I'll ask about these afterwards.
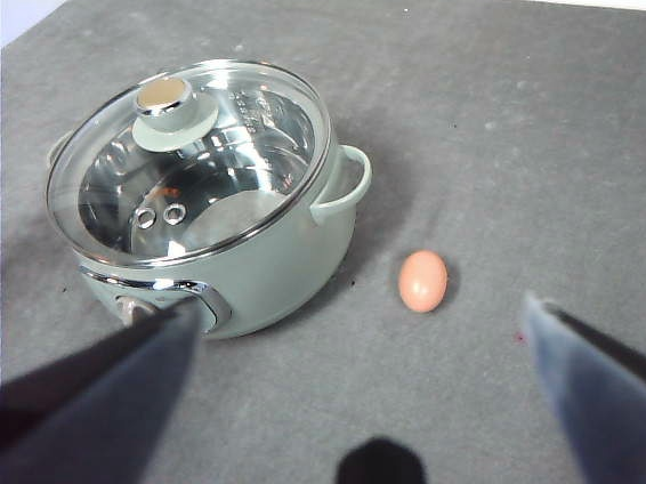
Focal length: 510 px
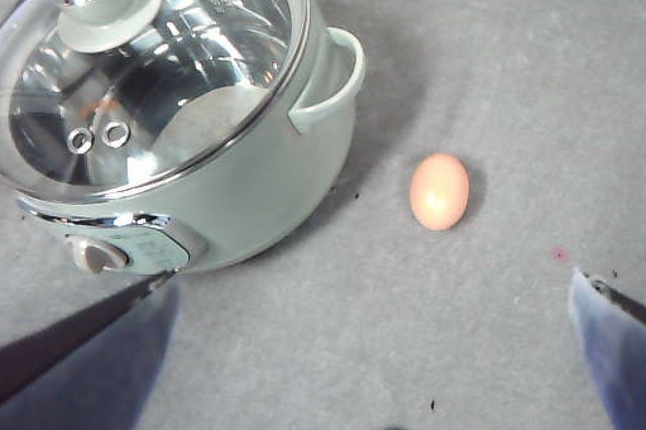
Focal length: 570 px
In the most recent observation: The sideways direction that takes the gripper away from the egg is left.
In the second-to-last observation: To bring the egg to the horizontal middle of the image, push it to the left.
